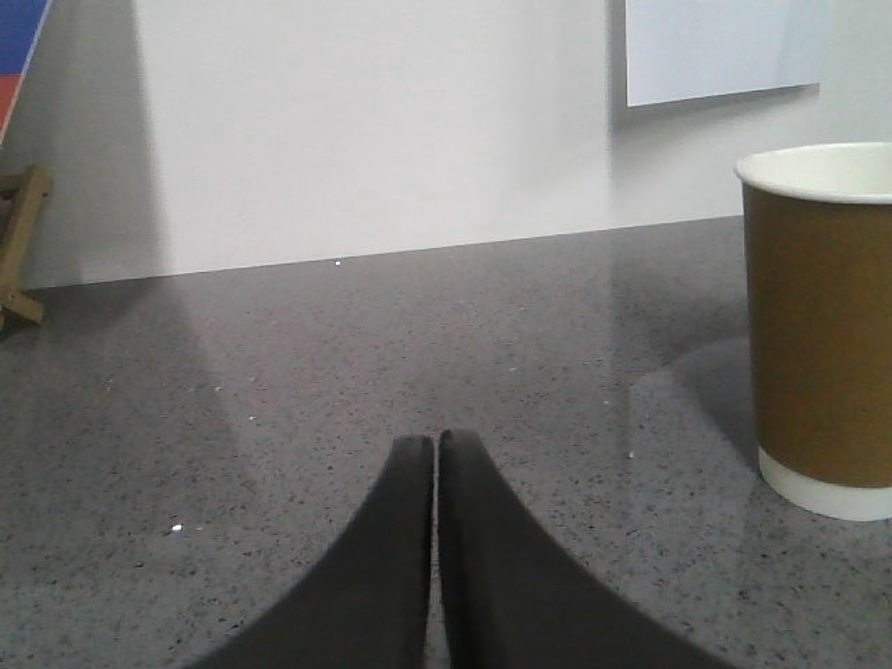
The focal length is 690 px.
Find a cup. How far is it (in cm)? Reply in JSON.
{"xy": [823, 328], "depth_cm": 24.8}
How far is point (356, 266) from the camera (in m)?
0.57
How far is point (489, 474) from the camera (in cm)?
10.0
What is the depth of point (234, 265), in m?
0.66
